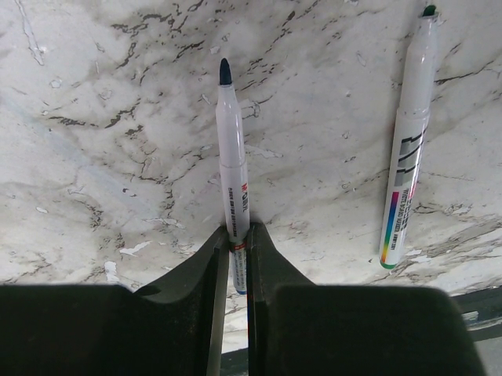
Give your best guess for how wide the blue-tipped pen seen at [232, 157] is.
1.0 cm.

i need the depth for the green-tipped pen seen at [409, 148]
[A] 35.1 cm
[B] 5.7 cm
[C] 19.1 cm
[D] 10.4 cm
[D]

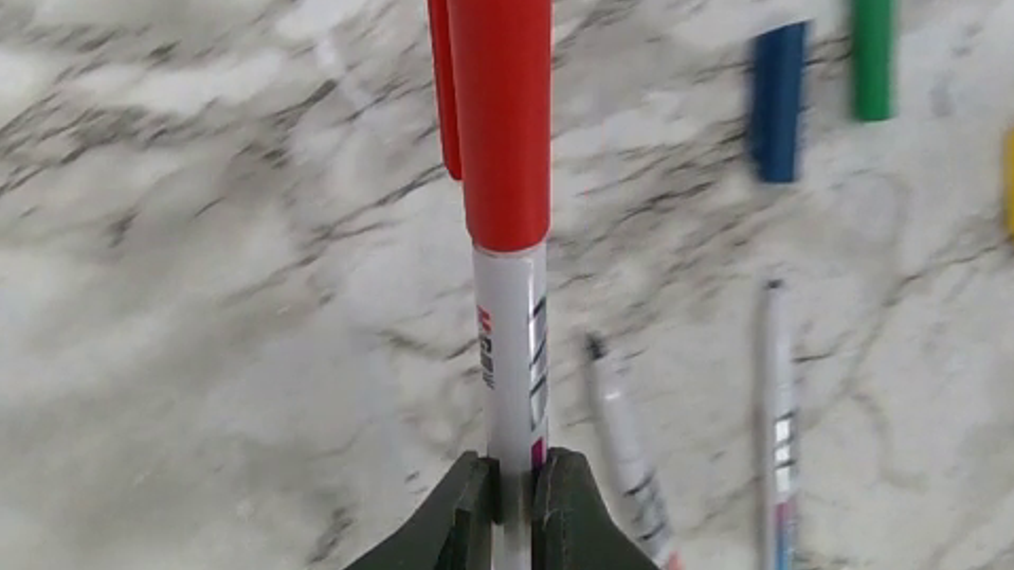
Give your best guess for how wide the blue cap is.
1.4 cm.

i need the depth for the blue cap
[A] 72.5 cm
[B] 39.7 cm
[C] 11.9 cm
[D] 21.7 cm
[D]

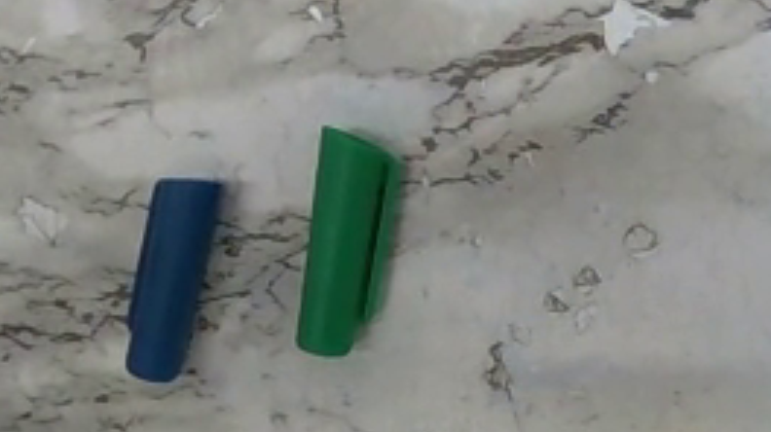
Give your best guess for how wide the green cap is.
1.5 cm.

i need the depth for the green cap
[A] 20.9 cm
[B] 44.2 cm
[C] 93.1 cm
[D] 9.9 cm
[A]

